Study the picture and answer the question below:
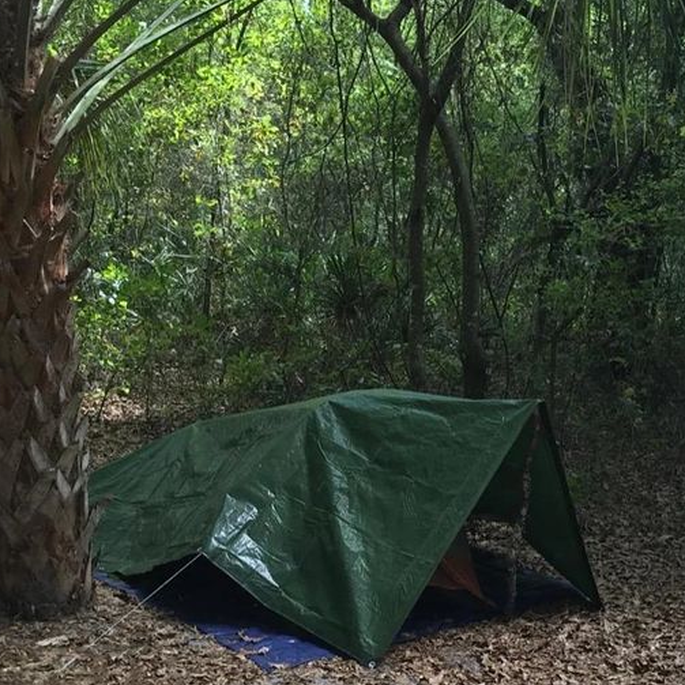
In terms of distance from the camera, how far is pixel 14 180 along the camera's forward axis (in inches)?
176

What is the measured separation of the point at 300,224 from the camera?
37.6 ft

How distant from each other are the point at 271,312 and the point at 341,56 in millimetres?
2914

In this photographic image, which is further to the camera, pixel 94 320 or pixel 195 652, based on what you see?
pixel 94 320

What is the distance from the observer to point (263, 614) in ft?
17.1

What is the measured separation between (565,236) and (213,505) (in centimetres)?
446

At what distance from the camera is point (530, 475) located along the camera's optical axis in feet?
18.5

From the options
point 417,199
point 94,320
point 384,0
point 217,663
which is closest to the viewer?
point 217,663

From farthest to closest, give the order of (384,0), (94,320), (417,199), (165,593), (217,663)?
(384,0)
(94,320)
(417,199)
(165,593)
(217,663)

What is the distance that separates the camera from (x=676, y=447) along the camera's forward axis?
358 inches

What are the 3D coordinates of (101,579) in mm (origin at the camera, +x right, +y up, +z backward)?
(-1377, -1354, -5637)

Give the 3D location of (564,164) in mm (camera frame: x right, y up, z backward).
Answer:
(2006, 1612, -9061)

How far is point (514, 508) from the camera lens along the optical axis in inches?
230

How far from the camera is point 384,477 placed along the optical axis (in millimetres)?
5418

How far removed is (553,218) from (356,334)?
8.52 feet

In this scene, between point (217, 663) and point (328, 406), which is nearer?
point (217, 663)

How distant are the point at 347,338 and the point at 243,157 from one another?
12.1ft

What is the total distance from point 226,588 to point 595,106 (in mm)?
4903

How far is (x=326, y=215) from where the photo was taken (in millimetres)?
11482

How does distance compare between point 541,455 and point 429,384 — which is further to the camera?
point 429,384

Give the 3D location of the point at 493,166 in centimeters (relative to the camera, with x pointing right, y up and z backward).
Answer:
(144, 167, -951)

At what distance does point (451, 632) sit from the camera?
5156 mm

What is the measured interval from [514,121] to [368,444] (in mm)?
4621
